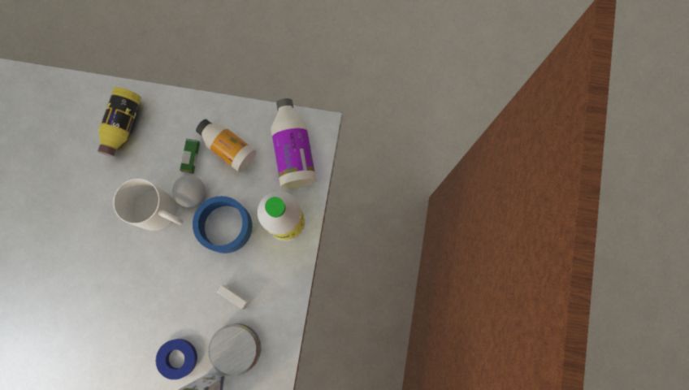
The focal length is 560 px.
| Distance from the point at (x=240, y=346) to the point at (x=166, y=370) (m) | 0.13 |
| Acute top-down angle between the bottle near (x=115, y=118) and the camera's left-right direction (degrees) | 75 |
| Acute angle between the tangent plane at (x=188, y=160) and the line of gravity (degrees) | 90 |
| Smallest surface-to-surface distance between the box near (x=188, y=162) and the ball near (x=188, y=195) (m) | 0.01 |
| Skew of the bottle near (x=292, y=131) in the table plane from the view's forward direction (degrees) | 11 |
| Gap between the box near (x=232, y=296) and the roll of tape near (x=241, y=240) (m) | 0.06 |
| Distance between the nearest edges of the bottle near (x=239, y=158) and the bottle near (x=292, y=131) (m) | 0.03 |
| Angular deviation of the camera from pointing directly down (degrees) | 11 |
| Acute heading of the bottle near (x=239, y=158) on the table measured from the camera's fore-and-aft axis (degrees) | 53 |
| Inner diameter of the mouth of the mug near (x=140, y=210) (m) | 0.07 |
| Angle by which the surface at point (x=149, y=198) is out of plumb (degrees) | 90 |
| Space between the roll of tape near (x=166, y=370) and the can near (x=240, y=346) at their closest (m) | 0.03 |
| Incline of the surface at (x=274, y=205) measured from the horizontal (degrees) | 0 |
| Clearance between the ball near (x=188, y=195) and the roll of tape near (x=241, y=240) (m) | 0.01 |
